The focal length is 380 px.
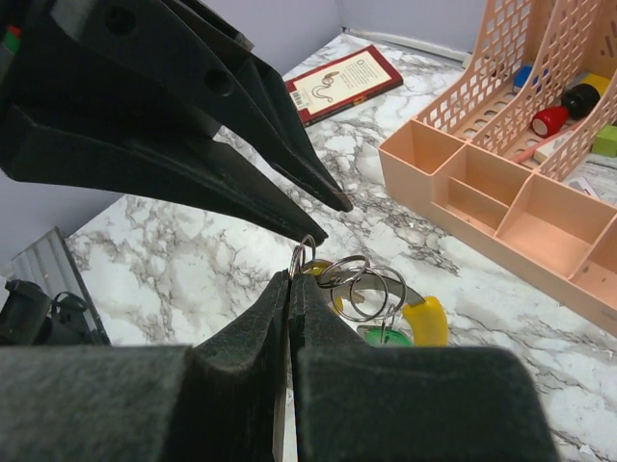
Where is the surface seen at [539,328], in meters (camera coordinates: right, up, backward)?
(0.231, -0.097, -0.378)

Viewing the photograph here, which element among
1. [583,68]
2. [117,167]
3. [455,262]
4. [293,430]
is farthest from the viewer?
[583,68]

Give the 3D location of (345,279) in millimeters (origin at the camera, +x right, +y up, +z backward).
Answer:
(15, -20, -163)

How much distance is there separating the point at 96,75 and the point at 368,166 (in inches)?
18.99

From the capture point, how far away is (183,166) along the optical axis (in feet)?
0.459

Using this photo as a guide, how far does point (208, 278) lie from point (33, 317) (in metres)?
0.208

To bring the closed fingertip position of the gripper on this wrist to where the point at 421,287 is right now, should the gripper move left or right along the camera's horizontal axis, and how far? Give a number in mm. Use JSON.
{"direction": "right", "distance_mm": 136}

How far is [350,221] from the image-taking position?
0.523m

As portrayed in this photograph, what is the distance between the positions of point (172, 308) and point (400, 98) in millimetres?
496

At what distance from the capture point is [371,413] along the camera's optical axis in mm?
31

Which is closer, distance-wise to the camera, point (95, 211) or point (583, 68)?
point (583, 68)

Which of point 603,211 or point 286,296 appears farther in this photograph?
point 603,211

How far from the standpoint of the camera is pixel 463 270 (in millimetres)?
436

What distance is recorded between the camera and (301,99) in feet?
2.288

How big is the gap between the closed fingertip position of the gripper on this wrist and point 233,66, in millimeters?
91

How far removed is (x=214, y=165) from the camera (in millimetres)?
159

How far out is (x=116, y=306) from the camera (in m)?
0.556

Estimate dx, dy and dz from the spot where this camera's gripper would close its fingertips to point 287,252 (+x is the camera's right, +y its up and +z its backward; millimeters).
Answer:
(-24, -9, -375)

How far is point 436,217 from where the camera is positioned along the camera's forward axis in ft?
1.531

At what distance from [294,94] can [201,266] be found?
1.209 ft

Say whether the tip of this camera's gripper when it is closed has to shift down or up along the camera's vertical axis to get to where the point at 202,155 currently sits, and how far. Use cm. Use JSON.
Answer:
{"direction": "up", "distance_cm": 5.1}

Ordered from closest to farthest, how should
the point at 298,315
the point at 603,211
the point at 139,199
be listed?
the point at 298,315
the point at 603,211
the point at 139,199

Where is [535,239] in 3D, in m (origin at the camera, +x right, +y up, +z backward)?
(0.244, -0.007, -0.407)

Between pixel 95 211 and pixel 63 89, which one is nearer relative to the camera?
pixel 63 89

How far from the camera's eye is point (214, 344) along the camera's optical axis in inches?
3.12

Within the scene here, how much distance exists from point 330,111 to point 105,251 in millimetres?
451

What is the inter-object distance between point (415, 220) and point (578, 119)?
0.257 m
